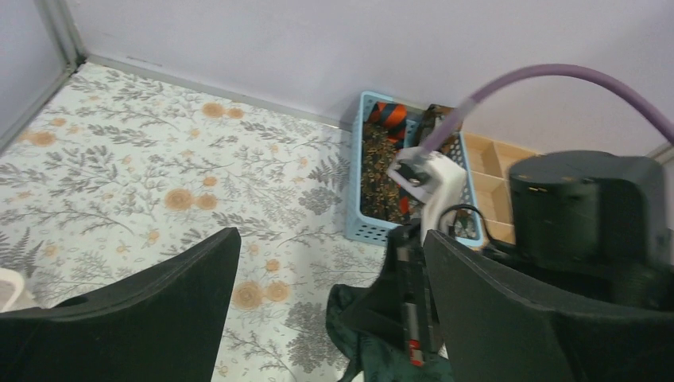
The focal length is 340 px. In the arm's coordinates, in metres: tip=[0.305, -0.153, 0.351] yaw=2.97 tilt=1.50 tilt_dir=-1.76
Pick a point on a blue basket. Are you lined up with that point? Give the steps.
Blue basket: at (368, 230)
Going straight down, the gripper lands at: (258, 366)
Gap right in the image ~ 0.135 m
Gap up in the image ~ 0.188 m
Image right, in the arm's axes = (cos(yaw), sin(yaw)) = (cos(2.97), sin(2.97)) = (-0.985, 0.171)
Image up, in the arm's axes = (-sin(yaw), cos(yaw)) = (-0.171, -0.985)
Move = gap right * image right + gap up * image up = 0.135 * (-0.985, 0.171) + 0.188 * (-0.171, -0.985) = (-0.165, -0.162) m
New position = tip + move = (0.305, -0.153) + (-0.165, -0.162) = (0.140, -0.315) m
Distance to move = sqrt((-0.165)**2 + (-0.162)**2) = 0.231 m
Lined up (within 0.02 m)? 0.231 >= 0.02, so no
